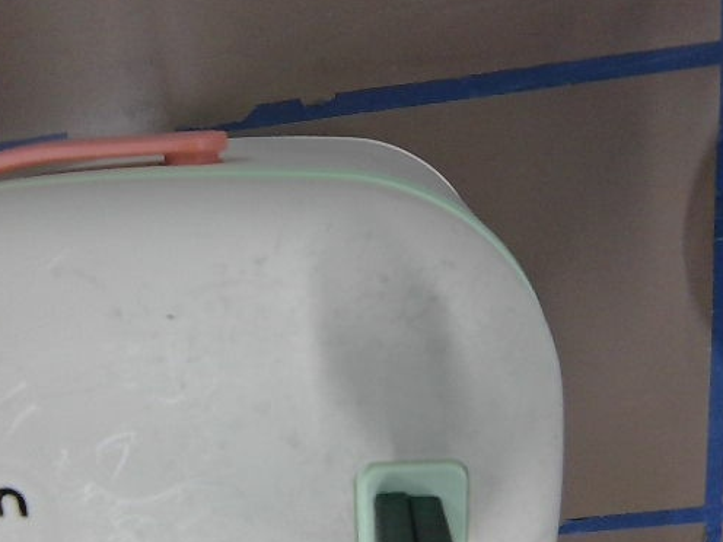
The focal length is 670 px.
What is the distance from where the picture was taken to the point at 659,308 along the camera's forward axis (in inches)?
12.85

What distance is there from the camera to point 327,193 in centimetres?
14.9

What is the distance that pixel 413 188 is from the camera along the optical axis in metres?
0.156

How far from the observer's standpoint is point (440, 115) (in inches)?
11.97

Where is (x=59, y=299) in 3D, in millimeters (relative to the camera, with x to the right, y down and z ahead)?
(-65, 6, 144)

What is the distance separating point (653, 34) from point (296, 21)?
154mm

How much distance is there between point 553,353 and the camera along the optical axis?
15.7 centimetres

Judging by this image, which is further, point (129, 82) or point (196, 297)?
point (129, 82)

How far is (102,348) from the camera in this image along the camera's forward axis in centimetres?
14.5

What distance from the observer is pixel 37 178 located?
161 millimetres

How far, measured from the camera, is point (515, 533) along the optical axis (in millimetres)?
156

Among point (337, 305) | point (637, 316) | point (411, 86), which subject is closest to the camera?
point (337, 305)

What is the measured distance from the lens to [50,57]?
0.994 ft

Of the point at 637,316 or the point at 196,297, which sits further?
the point at 637,316

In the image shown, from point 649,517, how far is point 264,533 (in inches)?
11.15

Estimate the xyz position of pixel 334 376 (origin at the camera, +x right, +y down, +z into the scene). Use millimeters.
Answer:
(-6, 23, 144)

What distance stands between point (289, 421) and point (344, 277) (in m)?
0.034

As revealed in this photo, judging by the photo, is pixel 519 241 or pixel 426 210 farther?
pixel 519 241

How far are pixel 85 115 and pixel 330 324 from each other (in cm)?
22.2

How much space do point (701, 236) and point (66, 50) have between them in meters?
0.302

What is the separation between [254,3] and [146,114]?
7.0cm

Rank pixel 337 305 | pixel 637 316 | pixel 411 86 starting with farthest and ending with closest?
pixel 637 316
pixel 411 86
pixel 337 305

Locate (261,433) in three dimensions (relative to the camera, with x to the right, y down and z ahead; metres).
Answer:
(-0.022, 0.036, 0.147)
